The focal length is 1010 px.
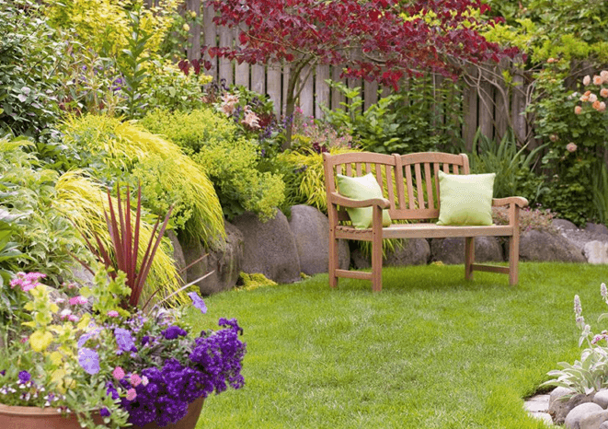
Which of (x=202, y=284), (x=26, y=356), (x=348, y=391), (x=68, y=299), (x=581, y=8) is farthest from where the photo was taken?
(x=581, y=8)

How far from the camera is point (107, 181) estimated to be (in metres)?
5.73

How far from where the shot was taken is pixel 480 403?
160 inches

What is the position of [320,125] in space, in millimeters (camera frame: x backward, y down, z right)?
(-9075, -799, 149)

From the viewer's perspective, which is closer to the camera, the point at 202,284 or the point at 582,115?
the point at 202,284

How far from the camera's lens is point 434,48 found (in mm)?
8072

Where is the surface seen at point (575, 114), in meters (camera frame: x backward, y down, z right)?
(-9.69, -0.96, 2.62)

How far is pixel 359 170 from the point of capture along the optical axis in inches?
293

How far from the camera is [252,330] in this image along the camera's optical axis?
5.47 m

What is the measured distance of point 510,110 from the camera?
9.99 m

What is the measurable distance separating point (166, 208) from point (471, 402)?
2.50 meters

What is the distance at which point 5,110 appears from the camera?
18.5 feet

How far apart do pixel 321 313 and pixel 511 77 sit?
4819 mm

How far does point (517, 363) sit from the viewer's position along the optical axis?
4785 mm

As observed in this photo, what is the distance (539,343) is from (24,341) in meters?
2.85

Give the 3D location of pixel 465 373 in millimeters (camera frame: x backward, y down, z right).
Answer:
(-4566, 715, 730)

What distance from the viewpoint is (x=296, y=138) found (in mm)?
8714

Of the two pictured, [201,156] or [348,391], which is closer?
[348,391]

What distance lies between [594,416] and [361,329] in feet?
6.02

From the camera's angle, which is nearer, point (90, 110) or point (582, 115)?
point (90, 110)

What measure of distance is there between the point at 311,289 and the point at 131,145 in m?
1.57

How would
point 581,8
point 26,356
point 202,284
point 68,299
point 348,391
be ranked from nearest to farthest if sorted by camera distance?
point 26,356 → point 68,299 → point 348,391 → point 202,284 → point 581,8

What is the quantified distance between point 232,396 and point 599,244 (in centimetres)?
515
